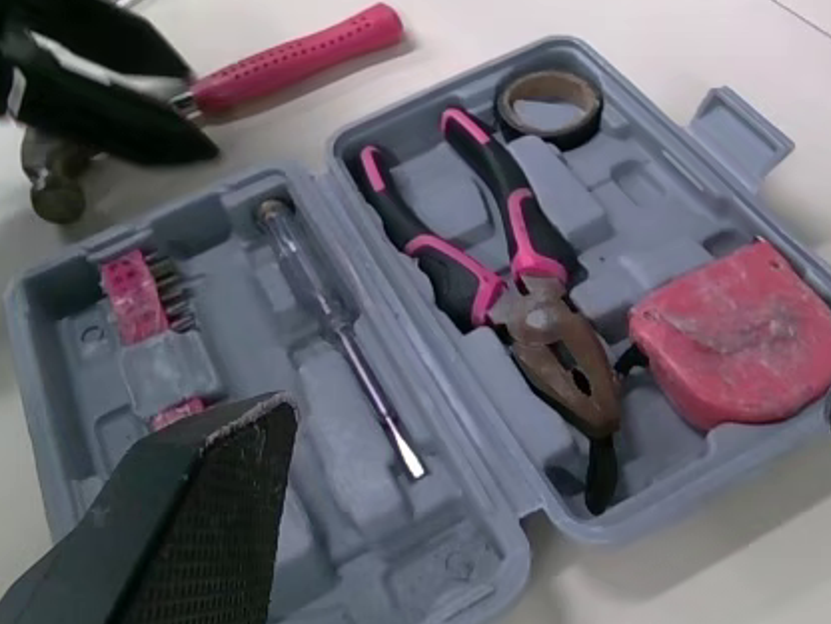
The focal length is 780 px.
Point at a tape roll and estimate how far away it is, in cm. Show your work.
Pixel: (558, 87)
Edge pixels: (499, 97), (601, 117)
Span in the image = sqrt((601 - 499)^2 + (117 - 97)^2) = 104 px
Actual span ≈ 4.3 cm
Depth = focal length * actual span / span in the image = 780 * 4.3 / 104 = 32.2 cm
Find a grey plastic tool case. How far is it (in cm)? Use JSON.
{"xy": [394, 567], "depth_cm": 22.7}
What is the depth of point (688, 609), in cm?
21.4
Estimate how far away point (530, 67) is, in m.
0.327
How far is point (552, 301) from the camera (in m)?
0.262
